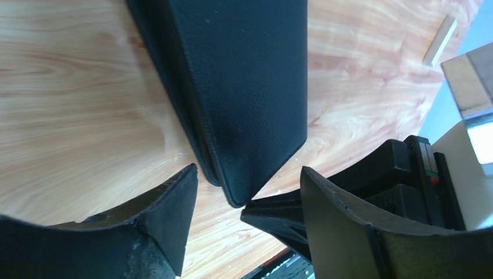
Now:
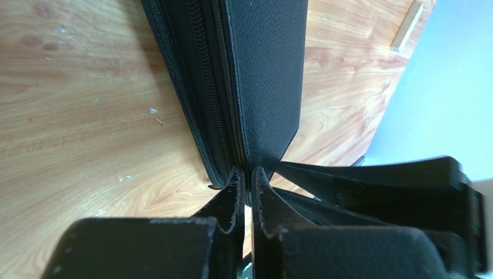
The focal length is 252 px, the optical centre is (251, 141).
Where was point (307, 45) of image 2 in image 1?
[334, 54]
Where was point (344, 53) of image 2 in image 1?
[372, 64]
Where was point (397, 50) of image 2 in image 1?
[430, 65]
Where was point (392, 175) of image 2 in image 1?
moved
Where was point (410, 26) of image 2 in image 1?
[442, 41]
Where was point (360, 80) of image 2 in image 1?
[391, 92]
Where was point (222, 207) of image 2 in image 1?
on the gripper
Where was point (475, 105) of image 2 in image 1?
out of view
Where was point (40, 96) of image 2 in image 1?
[130, 79]
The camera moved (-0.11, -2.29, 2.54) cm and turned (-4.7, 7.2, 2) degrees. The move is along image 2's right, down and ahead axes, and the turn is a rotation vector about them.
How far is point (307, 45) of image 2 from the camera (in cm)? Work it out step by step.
In image 1: (334, 54)
Lens distortion: small
With the camera's turn undone = (334, 54) rotated by (4.7, -7.2, -2) degrees = (299, 31)
Disparity in y = 31 - 45 = -14 px
Pixels from centre = 31 - 141 = -110 px
Depth = (focal length * move down - pixels from centre * move ahead) / disparity = (252 * (-2.29) - (-110) * 2.54) / (-14) = (-577.08 - (-279.4)) / (-14) = -297.68 / (-14) = 21.3 cm
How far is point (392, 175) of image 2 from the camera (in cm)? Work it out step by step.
In image 1: it moved, so can't triangulate
Estimated depth ~ 17.2 cm
